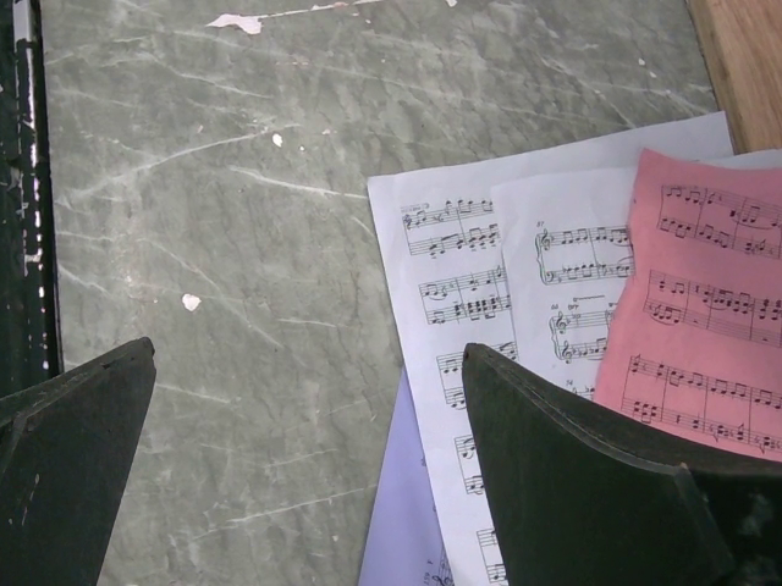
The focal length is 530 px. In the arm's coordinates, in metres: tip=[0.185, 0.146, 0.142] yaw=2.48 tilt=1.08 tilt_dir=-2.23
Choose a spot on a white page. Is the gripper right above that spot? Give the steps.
White page: pixel (439, 243)
Spot straight below the gripper: (315, 379)
Gap right in the image ≈ 0.068 m
Gap up in the image ≈ 0.075 m
Image right, in the arm's axes = (cos(yaw), sin(yaw)) = (cos(2.48), sin(2.48)) = (-0.789, 0.614)
Image up, in the arm's axes = (-sin(yaw), cos(yaw)) = (-0.614, -0.789)
Move = gap right · image right + gap up · image up = 0.068 · (-0.789, 0.614) + 0.075 · (-0.614, -0.789) = (-0.100, -0.017) m
Target = tip + move = (0.185, 0.146) + (-0.100, -0.017) = (0.085, 0.129) m
Distance to move = √((-0.100)² + (-0.017)²) = 0.101 m
Lined up (within 0.02 m)? 0.101 ≥ 0.02, so no
